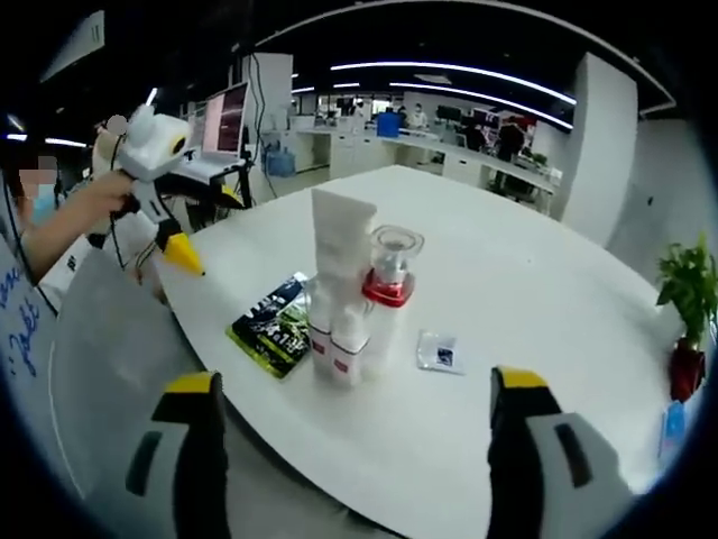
Input: Can you see whether the spot at pixel column 318, row 378 or the spot at pixel column 358, row 202 is farther from the camera?
A: the spot at pixel column 358, row 202 B: the spot at pixel column 318, row 378
Output: B: the spot at pixel column 318, row 378
Input: Can you see whether the spot at pixel column 378, row 129 or the spot at pixel column 235, row 257 is farther from the camera?
A: the spot at pixel column 378, row 129 B: the spot at pixel column 235, row 257
Output: A: the spot at pixel column 378, row 129
Input: Can you see whether the spot at pixel column 478, row 96 or the spot at pixel column 384, row 106 is farther from the camera?
A: the spot at pixel column 478, row 96 B: the spot at pixel column 384, row 106
Output: B: the spot at pixel column 384, row 106
Input: Next, the distance between the spot at pixel column 384, row 106 and the spot at pixel column 318, row 378.
A: 3.0 meters B: 5.7 meters
Output: B: 5.7 meters
Input: How far does the camera sit from the spot at pixel column 275, row 128?
A: 3.4 meters B: 5.1 meters
Output: A: 3.4 meters
